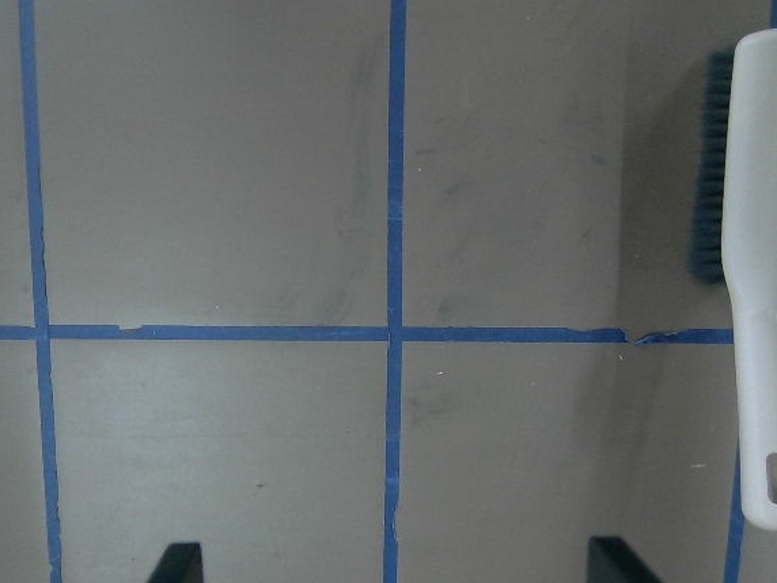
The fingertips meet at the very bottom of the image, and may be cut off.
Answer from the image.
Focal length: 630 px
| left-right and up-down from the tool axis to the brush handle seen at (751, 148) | right 22 centimetres and up 14 centimetres |
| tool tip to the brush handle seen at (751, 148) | 33 centimetres |
